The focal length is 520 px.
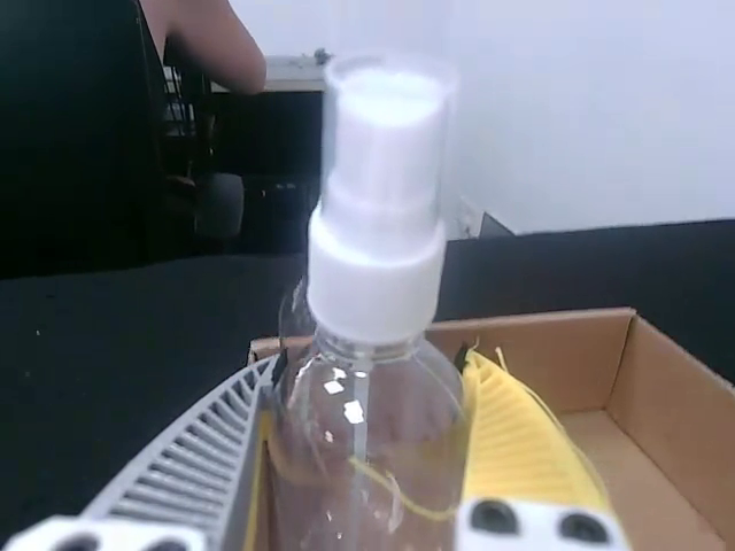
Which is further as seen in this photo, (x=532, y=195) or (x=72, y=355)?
(x=532, y=195)

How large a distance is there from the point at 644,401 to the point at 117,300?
0.912ft

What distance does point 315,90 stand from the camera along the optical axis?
5.324 feet

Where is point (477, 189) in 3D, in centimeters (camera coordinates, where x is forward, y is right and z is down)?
(141.4, 33.3, -21.3)

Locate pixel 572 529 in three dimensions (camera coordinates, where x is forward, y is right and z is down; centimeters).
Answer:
(7.3, 3.1, 3.7)

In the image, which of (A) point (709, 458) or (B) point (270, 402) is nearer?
(B) point (270, 402)

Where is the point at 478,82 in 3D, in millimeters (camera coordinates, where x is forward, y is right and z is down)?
(1328, 314, -473)

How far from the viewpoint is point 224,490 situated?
0.278 feet

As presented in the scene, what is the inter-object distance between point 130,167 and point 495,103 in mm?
989

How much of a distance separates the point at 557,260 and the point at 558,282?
0.111ft

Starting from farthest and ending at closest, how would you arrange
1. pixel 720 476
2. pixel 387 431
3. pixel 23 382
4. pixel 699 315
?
pixel 699 315 → pixel 23 382 → pixel 720 476 → pixel 387 431

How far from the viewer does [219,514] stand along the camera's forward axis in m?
0.080

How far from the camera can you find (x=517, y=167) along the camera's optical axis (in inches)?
48.23

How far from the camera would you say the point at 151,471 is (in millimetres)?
85

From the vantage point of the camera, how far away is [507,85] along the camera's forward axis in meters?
1.223

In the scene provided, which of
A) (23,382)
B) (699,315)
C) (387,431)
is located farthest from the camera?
(699,315)

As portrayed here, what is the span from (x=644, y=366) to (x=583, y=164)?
917 mm

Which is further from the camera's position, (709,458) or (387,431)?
(709,458)

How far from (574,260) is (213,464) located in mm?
350

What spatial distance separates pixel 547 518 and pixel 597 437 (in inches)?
6.48

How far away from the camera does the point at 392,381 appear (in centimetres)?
10.1

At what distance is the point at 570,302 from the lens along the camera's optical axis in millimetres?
335

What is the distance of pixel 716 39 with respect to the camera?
740 mm
